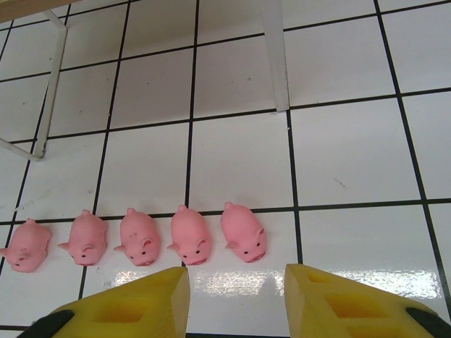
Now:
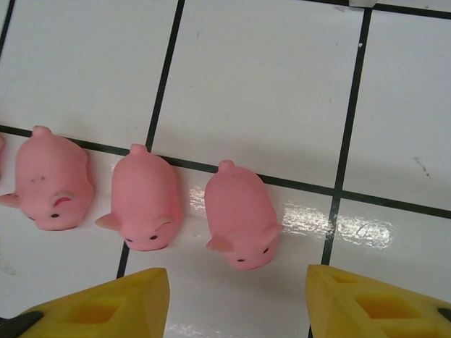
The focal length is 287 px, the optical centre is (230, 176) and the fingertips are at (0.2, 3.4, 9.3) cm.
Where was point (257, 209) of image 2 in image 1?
[248, 222]
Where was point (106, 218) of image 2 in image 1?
[171, 246]
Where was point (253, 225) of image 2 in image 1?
[248, 231]
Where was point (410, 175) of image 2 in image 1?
[334, 188]
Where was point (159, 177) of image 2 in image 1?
[195, 219]
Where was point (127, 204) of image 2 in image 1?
[181, 236]
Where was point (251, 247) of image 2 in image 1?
[249, 243]
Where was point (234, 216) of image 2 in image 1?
[237, 229]
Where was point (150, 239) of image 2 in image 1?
[196, 253]
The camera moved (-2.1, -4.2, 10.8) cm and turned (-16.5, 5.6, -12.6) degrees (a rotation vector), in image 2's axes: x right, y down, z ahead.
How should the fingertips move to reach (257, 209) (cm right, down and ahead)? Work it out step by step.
Match in image 1: (248, 222)
Lens distortion: small
With the camera's turn undone = (248, 222) rotated by (16.5, -5.6, 12.6) degrees = (219, 139)
Shift in y = 139 − 209 = -70 px
Pixels from centre = 139 − 176 = -37 px
Depth = (focal length × move down − pixels from centre × move ahead) ÷ shift = (287 × (-4.2) − (-37) × 10.8) ÷ (-70) = (-1205.4 − (-399.6)) ÷ (-70) = -805.8 ÷ (-70) = 11.5 cm
Right of the camera = (x − centre x) × depth ÷ focal length = (257 − 230) × 11.5 ÷ 287 = 1.1 cm
Down from the camera = (y − centre y) × depth ÷ focal length = (209 − 176) × 11.5 ÷ 287 = 1.3 cm
From the fingertips = (right, down, depth) − fingertips = (1.1, 1.3, 11.5) − (0.2, 3.4, 9.3) = (0.9, -2.1, 2.2) cm
Between the fingers? no
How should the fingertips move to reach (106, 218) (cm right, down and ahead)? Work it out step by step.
Match in image 1: (171, 246)
Lens distortion: small
With the camera's turn undone = (171, 246) rotated by (16.5, -5.6, 12.6) degrees = (138, 146)
Shift in y = 146 − 218 = -72 px
Pixels from centre = 146 − 176 = -30 px
Depth = (focal length × move down − pixels from centre × move ahead) ÷ shift = (287 × (-4.2) − (-30) × 10.8) ÷ (-72) = (-1205.4 − (-324)) ÷ (-72) = -881.4 ÷ (-72) = 12.2 cm
Right of the camera = (x − centre x) × depth ÷ focal length = (106 − 230) × 12.2 ÷ 287 = -5.3 cm
Down from the camera = (y − centre y) × depth ÷ focal length = (218 − 176) × 12.2 ÷ 287 = 1.8 cm
From the fingertips = (right, down, depth) − fingertips = (-5.3, 1.8, 12.2) − (0.2, 3.4, 9.3) = (-5.5, -1.6, 2.9) cm
Between the fingers? no
